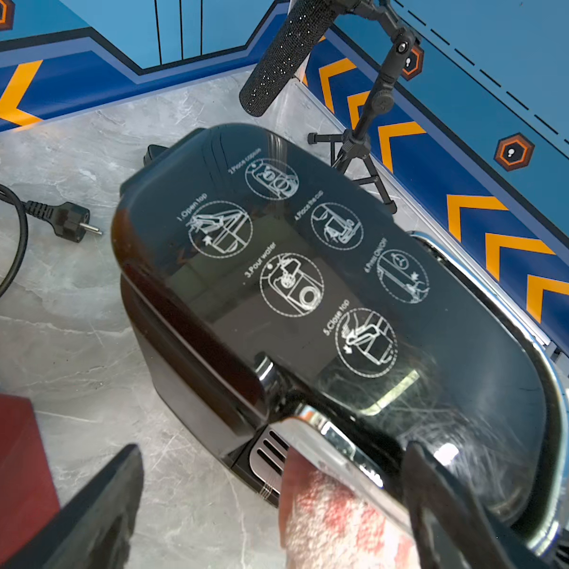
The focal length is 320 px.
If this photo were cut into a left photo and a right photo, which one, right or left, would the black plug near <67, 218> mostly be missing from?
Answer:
right
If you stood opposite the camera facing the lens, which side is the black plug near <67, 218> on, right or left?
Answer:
right
